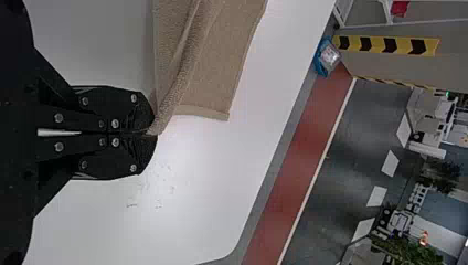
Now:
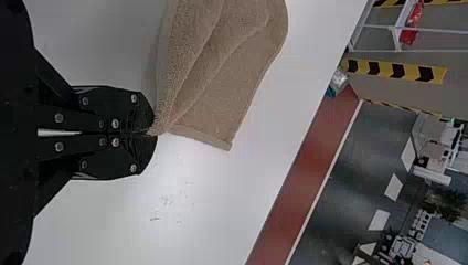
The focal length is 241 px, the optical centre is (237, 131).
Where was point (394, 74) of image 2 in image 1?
[386, 49]
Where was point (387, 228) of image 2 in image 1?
[385, 203]
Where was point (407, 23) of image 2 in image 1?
out of view
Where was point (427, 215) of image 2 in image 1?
[423, 189]
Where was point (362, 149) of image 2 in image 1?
[357, 128]
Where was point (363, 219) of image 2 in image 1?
[361, 196]
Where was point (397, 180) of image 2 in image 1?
[394, 156]
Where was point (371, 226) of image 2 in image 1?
[369, 203]
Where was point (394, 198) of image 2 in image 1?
[391, 174]
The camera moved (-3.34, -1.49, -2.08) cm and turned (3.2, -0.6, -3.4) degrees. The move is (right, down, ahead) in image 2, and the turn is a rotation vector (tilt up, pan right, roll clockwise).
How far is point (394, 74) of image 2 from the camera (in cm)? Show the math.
Same point in image 1: (386, 49)
Lens distortion: small
Without the rotation = (386, 49) rotated by (-3.2, 0.6, 3.4) degrees = (391, 72)
Disparity in x = 391 - 394 = -3 px, too small to triangulate
Estimated depth ≈ 198.1 cm
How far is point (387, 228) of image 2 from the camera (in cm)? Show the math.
Same point in image 1: (385, 203)
Lens distortion: small
Without the rotation = (385, 203) rotated by (-3.2, 0.6, 3.4) degrees = (386, 227)
Disparity in x = 386 - 387 = -1 px, too small to triangulate
Estimated depth ≈ 742.0 cm
